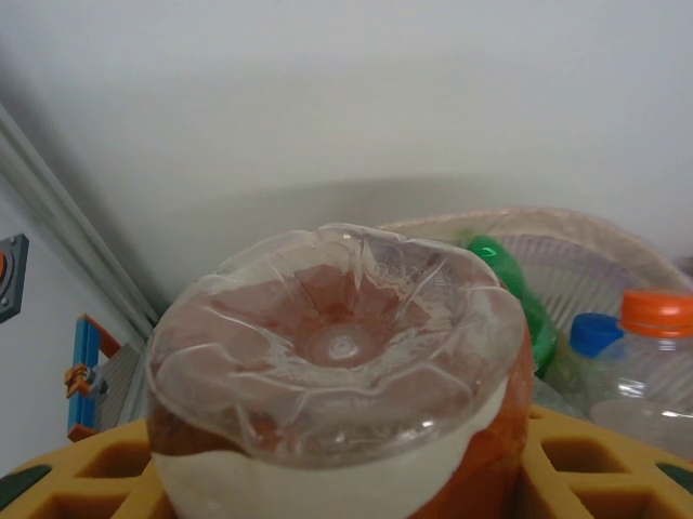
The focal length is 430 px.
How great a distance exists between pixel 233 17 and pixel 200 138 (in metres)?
0.129

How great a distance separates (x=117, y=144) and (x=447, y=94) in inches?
13.41

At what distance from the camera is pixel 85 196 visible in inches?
19.52

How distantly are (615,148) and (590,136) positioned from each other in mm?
35

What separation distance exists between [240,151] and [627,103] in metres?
0.381

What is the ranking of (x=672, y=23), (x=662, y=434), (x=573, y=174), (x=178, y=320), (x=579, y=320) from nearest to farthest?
(x=178, y=320)
(x=662, y=434)
(x=579, y=320)
(x=672, y=23)
(x=573, y=174)

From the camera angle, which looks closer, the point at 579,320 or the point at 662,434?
the point at 662,434

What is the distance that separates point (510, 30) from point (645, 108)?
163 millimetres

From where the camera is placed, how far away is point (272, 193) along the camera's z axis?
49.0cm

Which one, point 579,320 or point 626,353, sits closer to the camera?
point 626,353

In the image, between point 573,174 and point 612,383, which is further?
point 573,174

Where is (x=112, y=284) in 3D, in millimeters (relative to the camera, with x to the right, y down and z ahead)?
(-295, 32, 544)

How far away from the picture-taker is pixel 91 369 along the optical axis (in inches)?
20.38

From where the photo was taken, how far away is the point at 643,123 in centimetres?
41.3

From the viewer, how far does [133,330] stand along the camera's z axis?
2.012 ft

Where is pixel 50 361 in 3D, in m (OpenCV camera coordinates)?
(-0.311, 0.109, 0.451)

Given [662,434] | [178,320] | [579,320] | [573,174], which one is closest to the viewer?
[178,320]

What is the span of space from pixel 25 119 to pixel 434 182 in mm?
427

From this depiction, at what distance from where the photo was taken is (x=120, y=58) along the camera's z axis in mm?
379

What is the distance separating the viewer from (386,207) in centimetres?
50.4

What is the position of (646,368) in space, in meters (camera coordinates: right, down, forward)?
(0.162, 0.058, 0.225)

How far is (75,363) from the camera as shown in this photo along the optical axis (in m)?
0.490

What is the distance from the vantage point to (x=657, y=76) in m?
0.378
